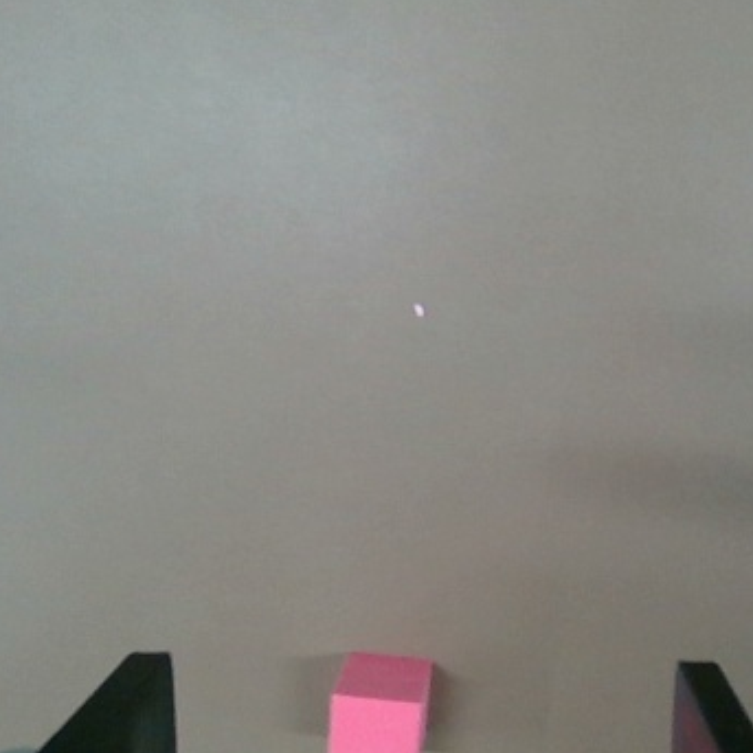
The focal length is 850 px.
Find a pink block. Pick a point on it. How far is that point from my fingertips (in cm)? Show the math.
Where the fingertips would meet: pixel (425, 704), depth ≈ 16.4 cm
Pink block: pixel (380, 690), depth ≈ 57.9 cm
Forward = object depth − fingertip depth = 57.9 − 16.4 = 41.5 cm
Right of the fingertips ≈ -5.7 cm
Down from the fingertips ≈ 14.8 cm
Distance = √(forward² + right² + down²) = √(41.5² + (-5.7)² + 14.8²) = 44.4 cm
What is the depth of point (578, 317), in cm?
56.5
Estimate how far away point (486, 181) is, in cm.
55.1
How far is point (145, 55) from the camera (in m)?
0.545
